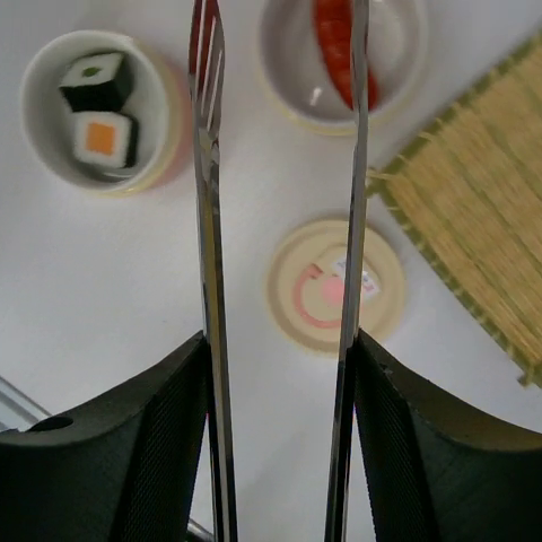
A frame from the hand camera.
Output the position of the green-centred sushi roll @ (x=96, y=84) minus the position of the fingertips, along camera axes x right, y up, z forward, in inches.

(-5.1, 5.9, 5.9)

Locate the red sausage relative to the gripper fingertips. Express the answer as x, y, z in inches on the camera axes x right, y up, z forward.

(1.2, 6.9, 5.5)

